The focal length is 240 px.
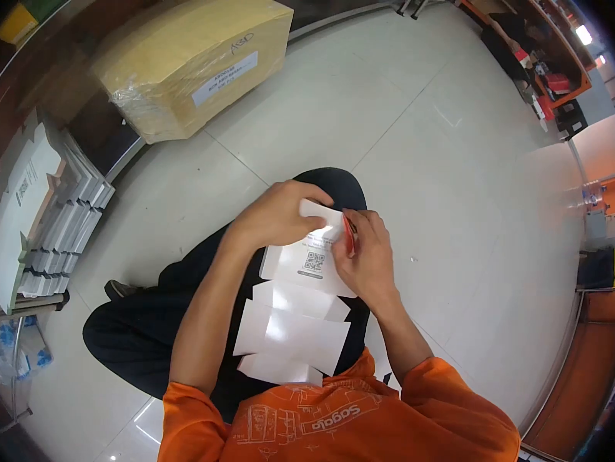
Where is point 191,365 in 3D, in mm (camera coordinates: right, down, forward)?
(-138, 164, 227)

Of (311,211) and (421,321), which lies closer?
(311,211)

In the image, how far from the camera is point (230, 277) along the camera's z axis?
24.1 cm

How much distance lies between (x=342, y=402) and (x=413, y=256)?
1.470 ft

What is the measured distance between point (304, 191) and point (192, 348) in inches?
9.43

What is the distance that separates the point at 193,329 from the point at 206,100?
0.384m

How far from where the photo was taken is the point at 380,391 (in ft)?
1.094

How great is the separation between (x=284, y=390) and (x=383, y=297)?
8.64 inches

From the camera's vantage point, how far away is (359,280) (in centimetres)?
29.6

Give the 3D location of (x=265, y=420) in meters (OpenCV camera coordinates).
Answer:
(-0.054, 0.261, 0.243)

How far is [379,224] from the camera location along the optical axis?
31.9 centimetres

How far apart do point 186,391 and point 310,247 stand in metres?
0.273

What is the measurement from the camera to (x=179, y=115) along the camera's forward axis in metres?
0.332

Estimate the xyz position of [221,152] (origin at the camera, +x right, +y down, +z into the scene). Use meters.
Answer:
(-0.216, -0.201, 0.548)

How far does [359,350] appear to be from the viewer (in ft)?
1.370

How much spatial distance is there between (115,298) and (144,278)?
0.287 feet

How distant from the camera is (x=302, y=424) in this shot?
266mm

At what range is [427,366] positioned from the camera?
0.944 ft

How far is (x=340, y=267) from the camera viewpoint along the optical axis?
0.310 metres
